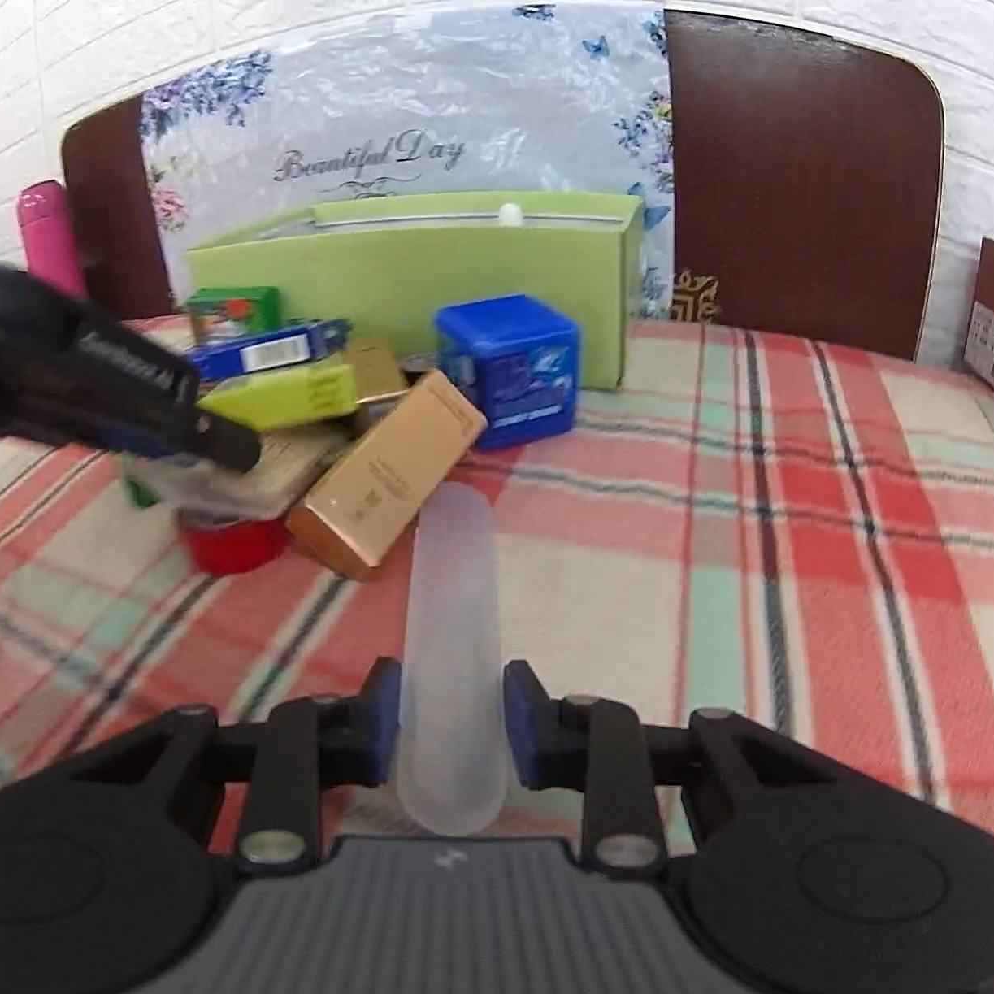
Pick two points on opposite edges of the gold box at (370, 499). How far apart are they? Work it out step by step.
Physical span ≈ 8.7 cm
Edges: (314, 559), (466, 399)
Span in pixels = √((466 - 314)² + (559 - 399)²) = 221 px
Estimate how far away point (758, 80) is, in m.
0.290
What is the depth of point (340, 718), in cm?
9.9
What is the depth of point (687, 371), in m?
0.330
